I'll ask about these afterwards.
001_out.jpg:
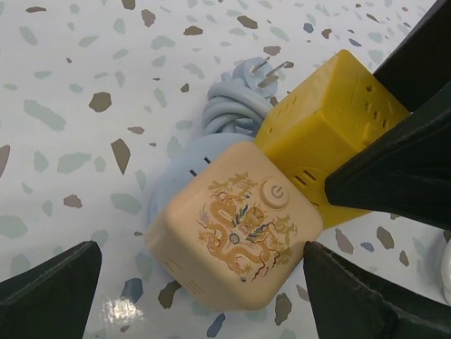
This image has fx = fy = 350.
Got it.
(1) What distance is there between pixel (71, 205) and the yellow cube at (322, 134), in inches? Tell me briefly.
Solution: Around 6.0 inches, point to point.
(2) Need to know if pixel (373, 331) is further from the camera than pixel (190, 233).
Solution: No.
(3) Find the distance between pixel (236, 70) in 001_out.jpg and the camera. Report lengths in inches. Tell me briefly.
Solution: It's roughly 11.4 inches from the lens.
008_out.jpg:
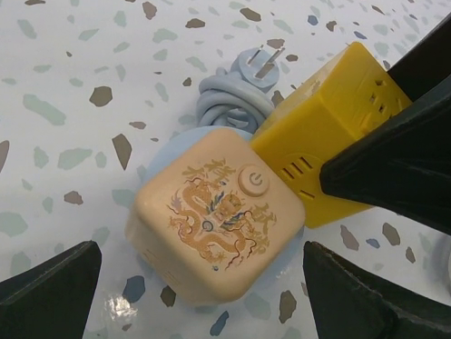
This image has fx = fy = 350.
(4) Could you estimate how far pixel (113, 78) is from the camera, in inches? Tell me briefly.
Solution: I'd say 10.3 inches.
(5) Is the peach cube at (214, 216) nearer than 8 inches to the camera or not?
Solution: Yes.
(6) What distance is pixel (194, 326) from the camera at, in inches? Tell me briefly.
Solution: It's roughly 7.8 inches from the lens.
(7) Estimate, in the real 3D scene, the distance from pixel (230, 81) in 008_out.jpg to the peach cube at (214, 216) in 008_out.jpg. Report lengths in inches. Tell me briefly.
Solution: About 4.7 inches.
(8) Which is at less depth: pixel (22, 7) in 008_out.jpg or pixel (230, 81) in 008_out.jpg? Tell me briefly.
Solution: The closer one is pixel (230, 81) in 008_out.jpg.
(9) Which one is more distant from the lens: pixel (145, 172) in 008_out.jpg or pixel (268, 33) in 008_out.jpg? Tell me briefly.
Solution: pixel (268, 33) in 008_out.jpg
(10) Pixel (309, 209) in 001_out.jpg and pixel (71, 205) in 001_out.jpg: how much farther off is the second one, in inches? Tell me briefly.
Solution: By about 2.3 inches.
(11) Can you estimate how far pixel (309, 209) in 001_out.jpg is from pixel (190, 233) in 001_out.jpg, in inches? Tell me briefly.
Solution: That's roughly 2.2 inches.
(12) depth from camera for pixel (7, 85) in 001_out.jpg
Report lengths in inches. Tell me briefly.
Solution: Its depth is about 9.3 inches.
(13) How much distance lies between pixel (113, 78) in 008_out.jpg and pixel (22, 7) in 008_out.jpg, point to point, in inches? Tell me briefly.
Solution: My estimate is 3.4 inches.
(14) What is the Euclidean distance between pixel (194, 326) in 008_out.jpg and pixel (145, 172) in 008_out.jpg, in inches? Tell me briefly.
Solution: That's roughly 4.0 inches.
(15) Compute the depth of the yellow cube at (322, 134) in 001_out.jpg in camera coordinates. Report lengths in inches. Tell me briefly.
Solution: Estimated at 5.8 inches.
